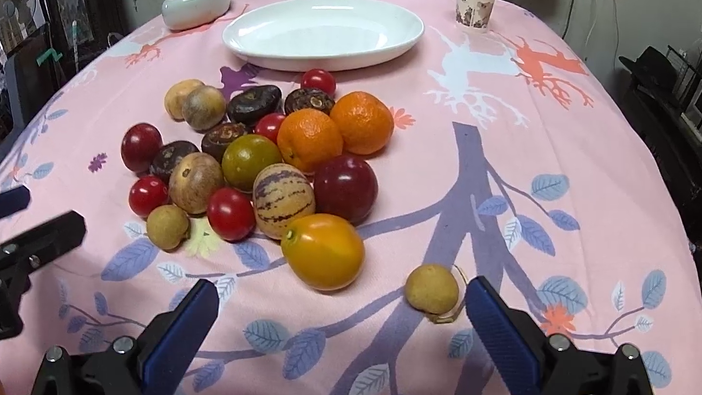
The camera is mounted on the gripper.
In Hebrew reading order, which of the orange fruit at 364,121 or the small tan fruit at 176,95 would be read last?
[a] the orange fruit [b] the small tan fruit
-> [b] the small tan fruit
For a person standing opposite the camera and facing it, which side of the small tan fruit at 176,95 is the striped melon fruit at 283,195 on from their point of view, left or right?
[a] right [b] left
-> [b] left
Printing this photo line by line beginning at the top, would the striped melon fruit at 283,195 start printing later than the small tan fruit at 176,95?
[a] no [b] yes
-> [b] yes
